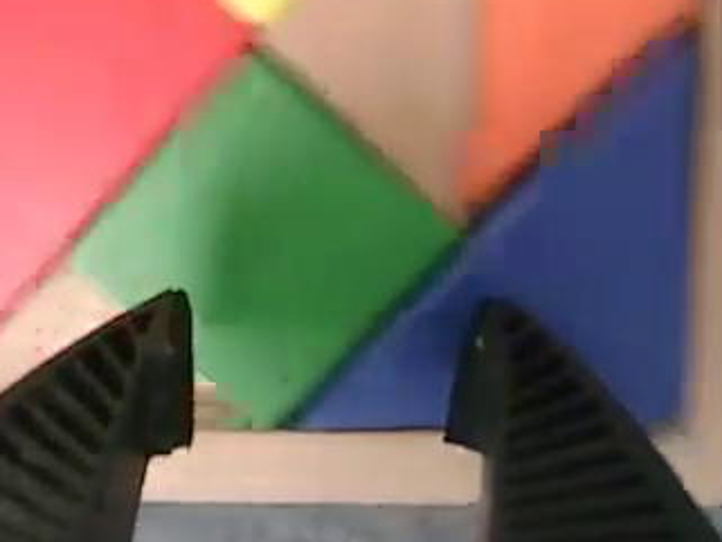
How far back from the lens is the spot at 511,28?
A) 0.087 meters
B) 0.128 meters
B)
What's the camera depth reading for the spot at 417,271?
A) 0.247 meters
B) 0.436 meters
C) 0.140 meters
C)
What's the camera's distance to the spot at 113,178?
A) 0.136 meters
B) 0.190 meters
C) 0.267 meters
A)
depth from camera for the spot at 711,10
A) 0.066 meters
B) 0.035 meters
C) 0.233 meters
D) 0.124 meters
D)
